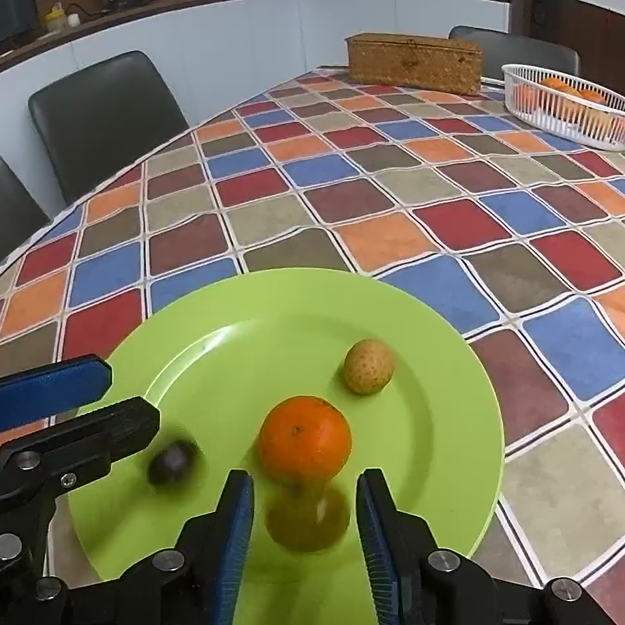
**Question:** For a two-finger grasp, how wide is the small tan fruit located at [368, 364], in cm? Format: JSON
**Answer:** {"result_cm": 2.5}

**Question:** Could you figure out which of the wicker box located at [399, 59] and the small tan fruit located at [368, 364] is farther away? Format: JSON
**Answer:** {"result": "wicker box"}

